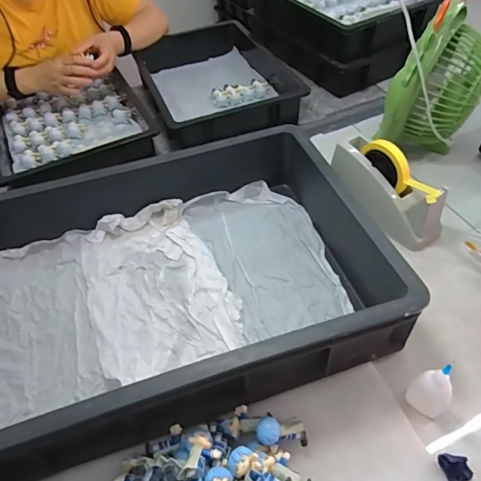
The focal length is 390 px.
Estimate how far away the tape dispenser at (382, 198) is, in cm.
67.1
